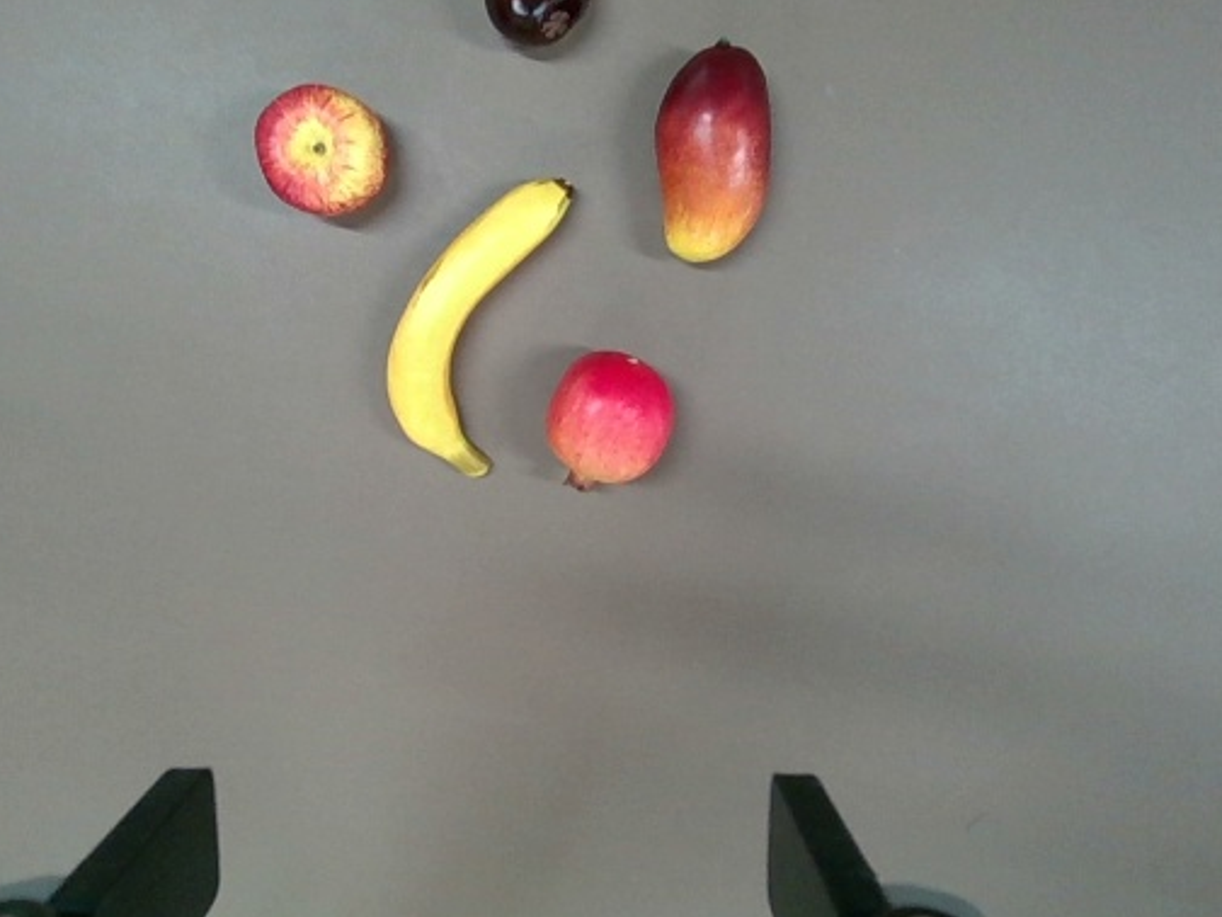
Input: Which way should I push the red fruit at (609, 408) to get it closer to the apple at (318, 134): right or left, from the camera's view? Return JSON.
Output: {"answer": "left"}
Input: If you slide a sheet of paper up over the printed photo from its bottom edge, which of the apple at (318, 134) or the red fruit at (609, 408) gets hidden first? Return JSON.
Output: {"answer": "the red fruit"}
